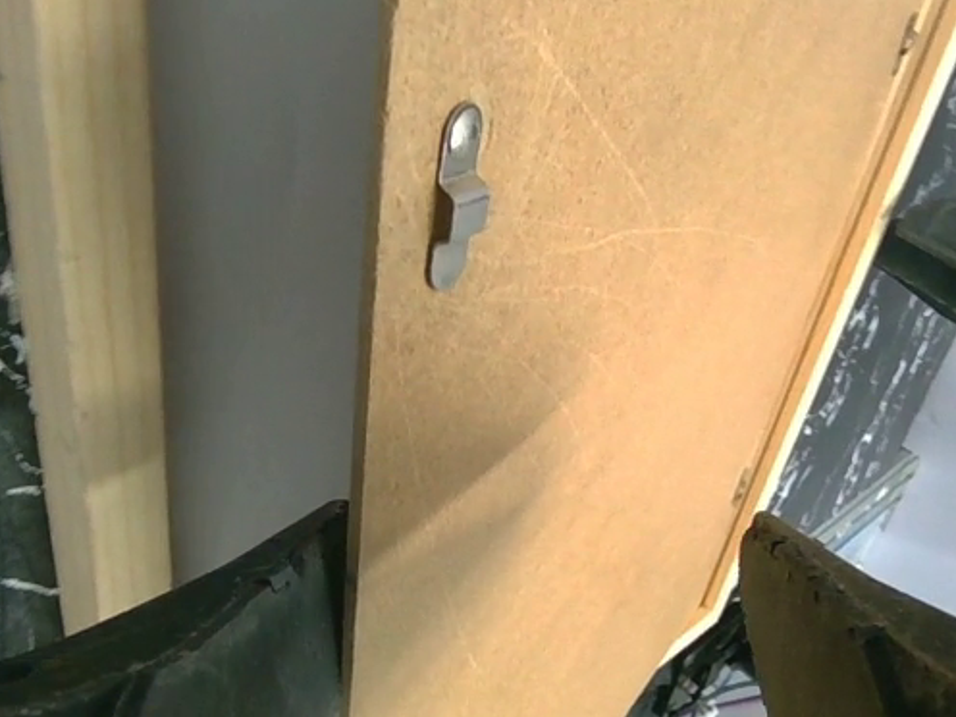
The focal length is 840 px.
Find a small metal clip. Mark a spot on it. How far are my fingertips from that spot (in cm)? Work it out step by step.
Where the fingertips would meet: pixel (550, 520), depth: about 14.9 cm
Small metal clip: pixel (461, 189), depth: about 11.7 cm
Ahead = object depth - fingertip depth = 11.7 - 14.9 = -3.2 cm
Right of the fingertips: about -1.2 cm
Down from the fingertips: about -5.0 cm
Total distance = sqrt(ahead^2 + right^2 + down^2) = sqrt((-3.2)^2 + (-1.2)^2 + (-5.0)^2) = 6.1 cm
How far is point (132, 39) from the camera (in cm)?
12.6
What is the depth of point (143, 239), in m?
0.14
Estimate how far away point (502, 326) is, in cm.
14.3
